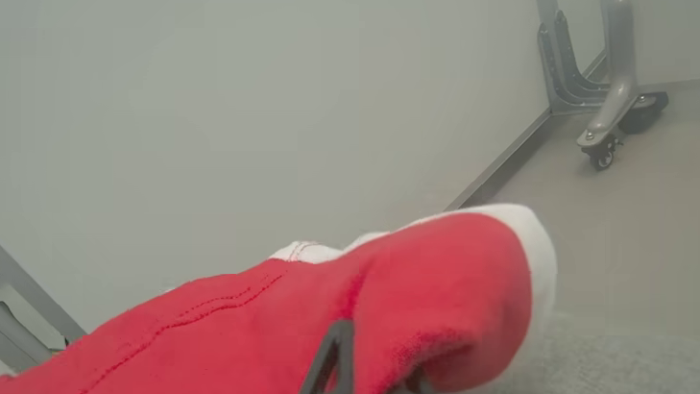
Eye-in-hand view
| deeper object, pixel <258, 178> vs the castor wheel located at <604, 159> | castor wheel located at <604, 159> |
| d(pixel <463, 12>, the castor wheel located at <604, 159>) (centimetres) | 38.1 |
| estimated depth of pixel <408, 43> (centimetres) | 73.1 |
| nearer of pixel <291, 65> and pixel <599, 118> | pixel <291, 65> |
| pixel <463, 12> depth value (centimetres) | 79.7 |
